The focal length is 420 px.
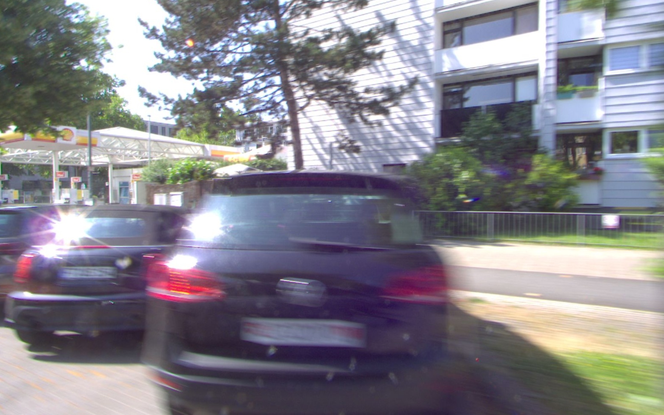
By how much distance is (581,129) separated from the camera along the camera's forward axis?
1398cm

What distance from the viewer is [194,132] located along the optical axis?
13740 mm

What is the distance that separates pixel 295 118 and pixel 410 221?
16.4 m

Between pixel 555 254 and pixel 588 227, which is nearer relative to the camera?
pixel 555 254

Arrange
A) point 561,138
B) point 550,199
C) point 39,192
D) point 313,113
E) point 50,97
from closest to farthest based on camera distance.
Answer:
1. point 50,97
2. point 550,199
3. point 561,138
4. point 313,113
5. point 39,192

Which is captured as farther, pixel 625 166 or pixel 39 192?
pixel 39 192

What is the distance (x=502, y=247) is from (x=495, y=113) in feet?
20.7

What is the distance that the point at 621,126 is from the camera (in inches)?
531

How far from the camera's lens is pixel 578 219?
14002mm

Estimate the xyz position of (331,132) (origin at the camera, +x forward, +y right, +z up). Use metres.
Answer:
(20.60, 0.00, 3.56)

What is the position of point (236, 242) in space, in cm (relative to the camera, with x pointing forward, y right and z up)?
(276, -63, -22)

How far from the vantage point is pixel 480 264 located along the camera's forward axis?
8.56 m

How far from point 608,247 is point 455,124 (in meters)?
8.67

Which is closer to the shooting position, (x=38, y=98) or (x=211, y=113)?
(x=38, y=98)

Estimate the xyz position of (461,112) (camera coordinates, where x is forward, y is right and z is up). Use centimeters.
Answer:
(1718, 533, 379)

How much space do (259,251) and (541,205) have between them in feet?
40.0

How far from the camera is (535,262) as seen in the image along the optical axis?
27.7ft

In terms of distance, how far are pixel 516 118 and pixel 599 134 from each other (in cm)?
296

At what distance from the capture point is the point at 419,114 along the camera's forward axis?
1809 centimetres

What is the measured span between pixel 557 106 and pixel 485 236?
18.6 feet

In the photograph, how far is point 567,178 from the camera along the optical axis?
12530 millimetres

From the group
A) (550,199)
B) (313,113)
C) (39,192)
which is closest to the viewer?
(550,199)

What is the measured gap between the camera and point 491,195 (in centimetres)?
1264
